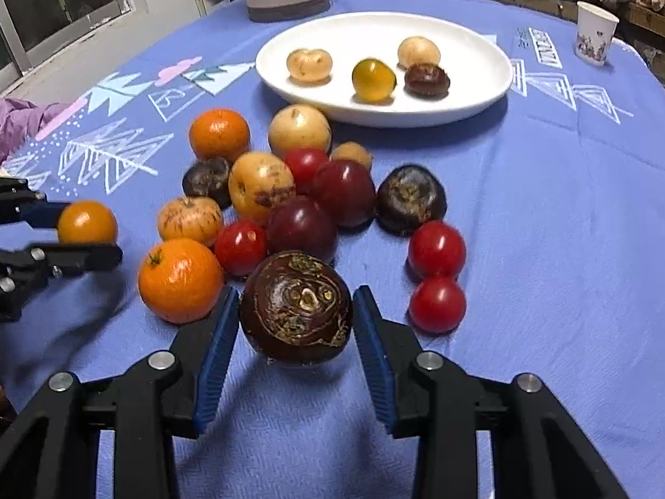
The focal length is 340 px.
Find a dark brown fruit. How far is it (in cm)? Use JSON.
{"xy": [297, 315], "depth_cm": 10.8}
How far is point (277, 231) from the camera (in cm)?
17.3
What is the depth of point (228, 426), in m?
0.135
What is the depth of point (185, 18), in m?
1.405
